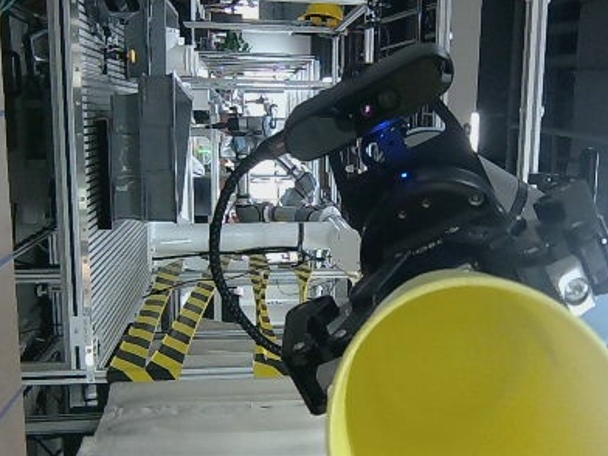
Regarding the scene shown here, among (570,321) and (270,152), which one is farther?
(270,152)

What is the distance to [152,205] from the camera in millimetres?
2062

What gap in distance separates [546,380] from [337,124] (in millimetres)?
183

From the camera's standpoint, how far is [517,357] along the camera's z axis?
19.2 cm

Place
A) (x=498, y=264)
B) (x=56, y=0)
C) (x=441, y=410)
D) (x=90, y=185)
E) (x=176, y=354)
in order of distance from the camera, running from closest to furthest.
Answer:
(x=441, y=410), (x=498, y=264), (x=56, y=0), (x=90, y=185), (x=176, y=354)

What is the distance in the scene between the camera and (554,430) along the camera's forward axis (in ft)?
0.618

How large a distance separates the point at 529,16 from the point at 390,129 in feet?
3.457

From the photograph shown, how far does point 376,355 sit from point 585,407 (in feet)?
0.186

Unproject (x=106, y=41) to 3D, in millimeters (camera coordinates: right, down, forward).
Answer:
(-559, -531, 2102)

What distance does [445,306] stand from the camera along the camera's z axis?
19.0 cm

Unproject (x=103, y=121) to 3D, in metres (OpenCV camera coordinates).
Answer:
(-0.552, -0.293, 2.043)

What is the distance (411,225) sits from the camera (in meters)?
0.321

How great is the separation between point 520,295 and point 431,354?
34 mm

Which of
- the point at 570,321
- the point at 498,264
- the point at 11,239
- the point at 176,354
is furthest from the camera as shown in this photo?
the point at 176,354

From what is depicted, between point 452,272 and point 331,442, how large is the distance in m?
0.053

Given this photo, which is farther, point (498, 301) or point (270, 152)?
point (270, 152)

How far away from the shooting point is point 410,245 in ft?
1.045

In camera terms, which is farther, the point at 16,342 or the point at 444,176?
the point at 16,342

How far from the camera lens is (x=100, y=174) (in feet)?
6.749

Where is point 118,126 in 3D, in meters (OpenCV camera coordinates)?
(-0.508, -0.279, 2.032)

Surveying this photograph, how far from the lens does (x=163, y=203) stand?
81.20 inches

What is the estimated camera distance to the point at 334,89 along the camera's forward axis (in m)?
0.339

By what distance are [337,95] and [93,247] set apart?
175.8cm
